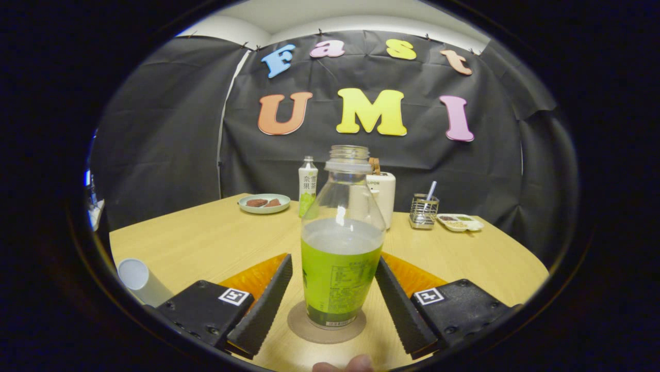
> camera distance: the bottle at (343, 235) less than point (314, 111)? Reply YES or NO.
YES
> Tell me the distance from the viewpoint to point (391, 278). Measure in mm. Leave out the unit.
101
> distance from camera to point (290, 303) (mm)? Leave out the unit.
165
> What's the depth to point (275, 144) (mm)? Leave out the unit.
788
> For this image, determine the depth of point (398, 80). Measure in mm. Leave out the unit.
621
> If you measured straight from the bottle at (343, 235) to point (398, 80) with a ruler, what would you get (mm)? Leave out the unit.
904
> What's the camera depth reading for point (219, 233) (mm)? Leave out the unit.
343
> What's the depth of point (469, 171) in this frame (mm)? Leave out the unit.
583
